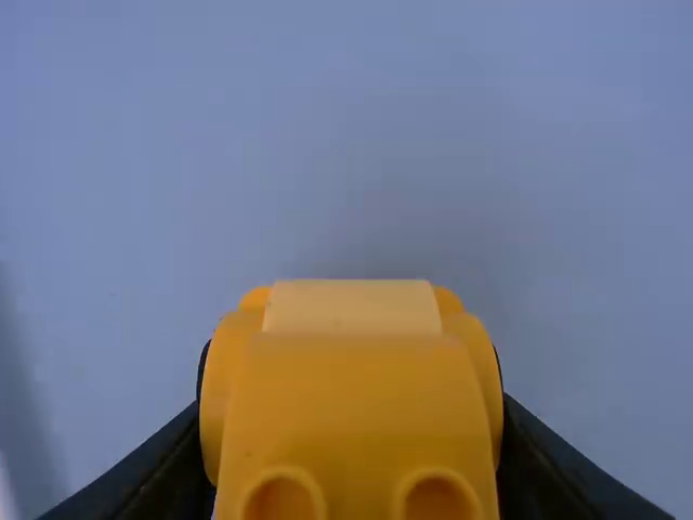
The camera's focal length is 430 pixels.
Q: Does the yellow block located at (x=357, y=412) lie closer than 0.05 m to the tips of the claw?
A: Yes
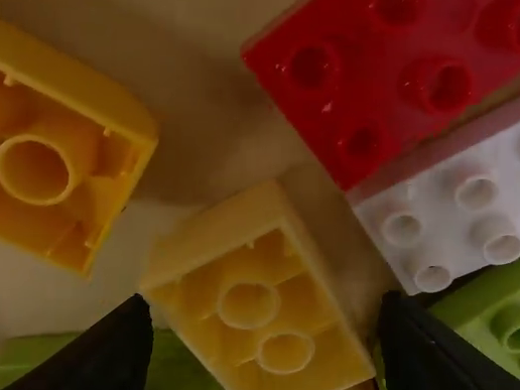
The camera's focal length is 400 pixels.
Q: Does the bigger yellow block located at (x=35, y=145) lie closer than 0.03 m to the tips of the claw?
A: No
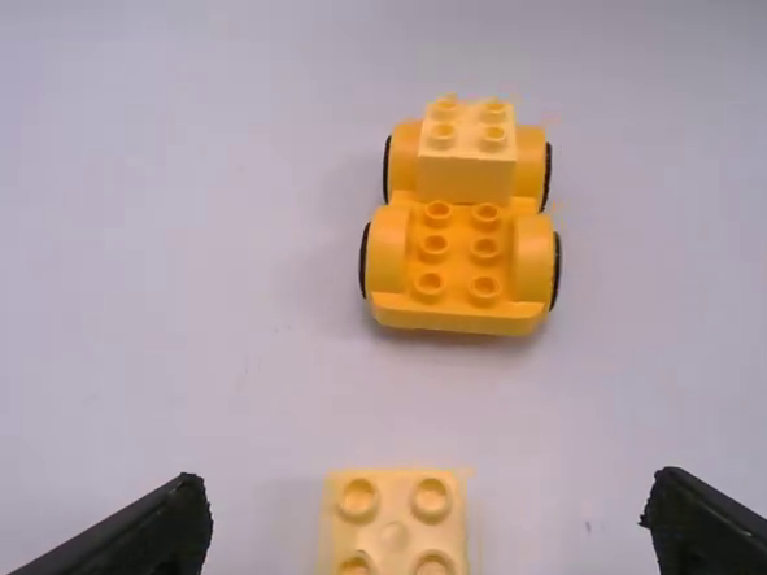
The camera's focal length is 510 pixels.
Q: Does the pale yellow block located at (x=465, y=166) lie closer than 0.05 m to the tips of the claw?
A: No
